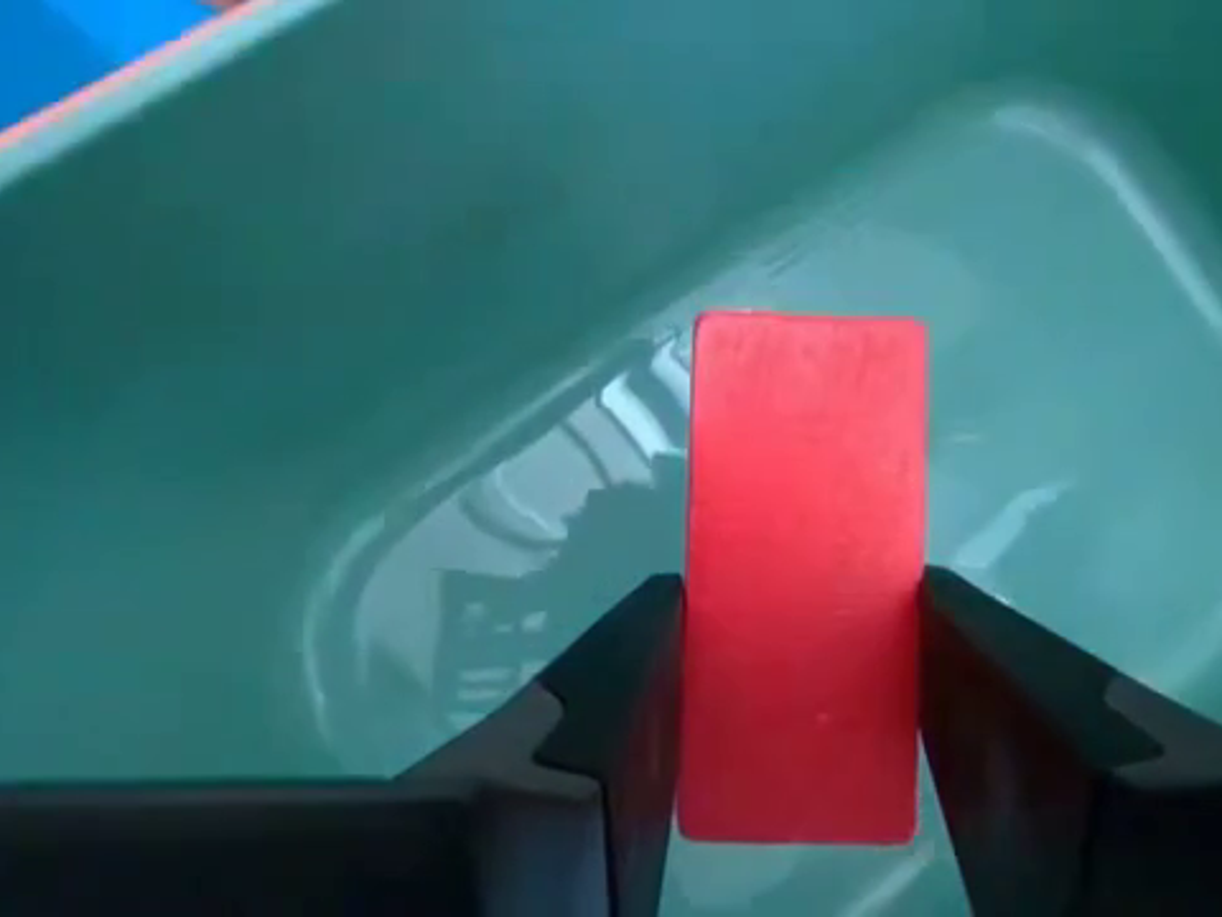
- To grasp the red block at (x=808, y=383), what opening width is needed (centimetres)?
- 2.5 centimetres.
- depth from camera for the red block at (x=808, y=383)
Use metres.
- 0.090 metres.
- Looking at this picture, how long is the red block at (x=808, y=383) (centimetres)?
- 5.7 centimetres.
